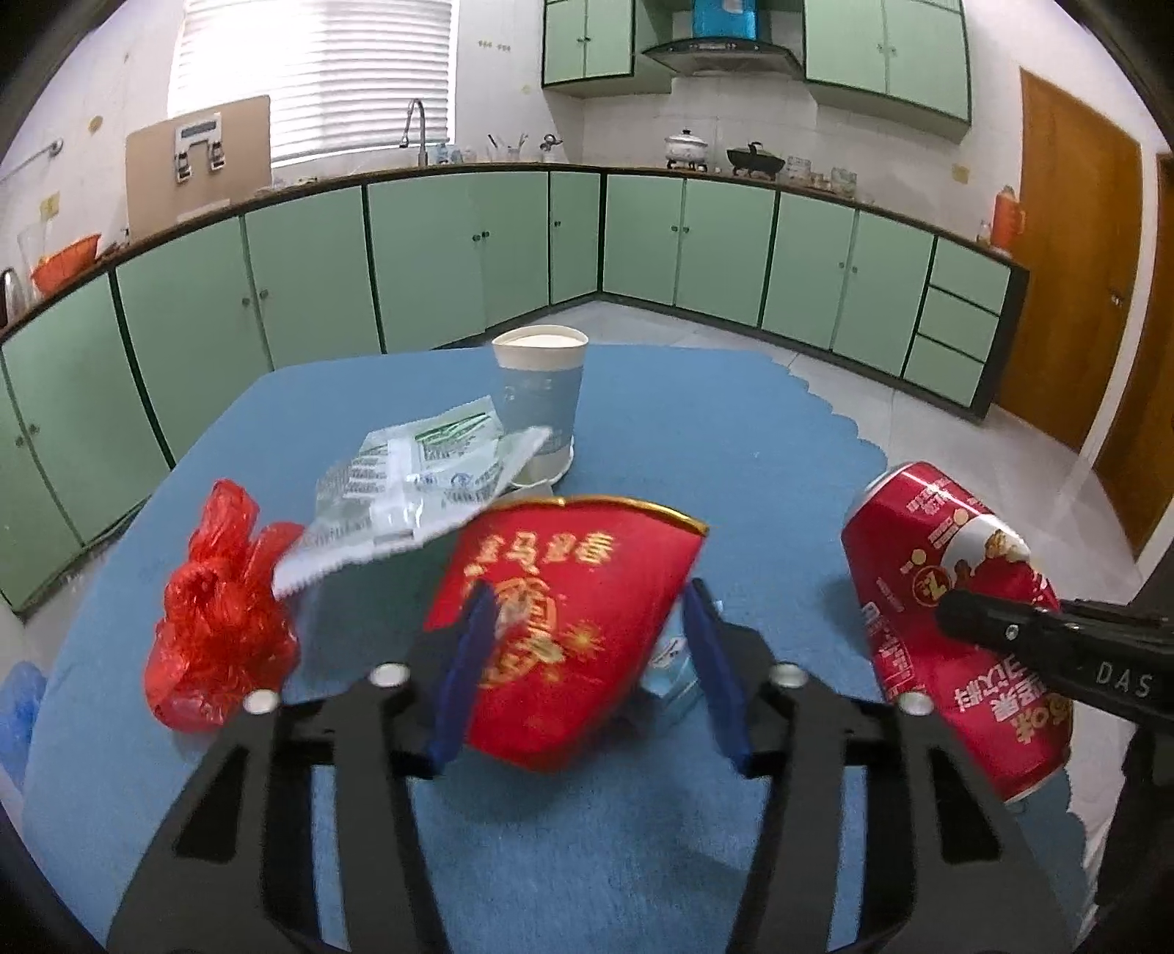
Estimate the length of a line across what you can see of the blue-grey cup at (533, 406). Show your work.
Actual size ≈ 4.3 cm
Endpoints: (495, 402), (575, 412)
Size in pixels = sqrt((575 - 495)^2 + (412 - 402)^2) = 81 px
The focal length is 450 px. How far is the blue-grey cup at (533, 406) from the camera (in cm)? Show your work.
Distance = focal length * actual size / size in pixels = 450 * 4.3 / 81 = 23.9 cm
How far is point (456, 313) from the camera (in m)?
1.69
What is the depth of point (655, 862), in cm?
10.5
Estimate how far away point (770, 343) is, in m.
1.99
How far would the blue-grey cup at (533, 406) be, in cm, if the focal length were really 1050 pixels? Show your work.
Distance = focal length * actual size / size in pixels = 1050 * 4.3 / 81 = 55.7 cm
